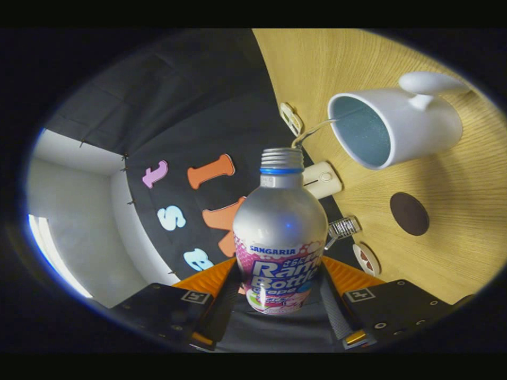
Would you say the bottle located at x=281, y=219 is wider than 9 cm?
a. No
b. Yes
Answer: a
